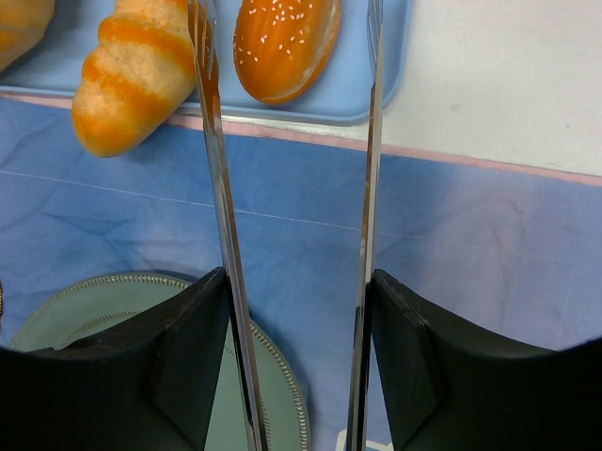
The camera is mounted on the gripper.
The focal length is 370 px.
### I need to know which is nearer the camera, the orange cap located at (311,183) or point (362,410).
Not found

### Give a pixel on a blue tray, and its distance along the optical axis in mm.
(354,86), 226 mm

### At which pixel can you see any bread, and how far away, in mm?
(287,47), 188 mm

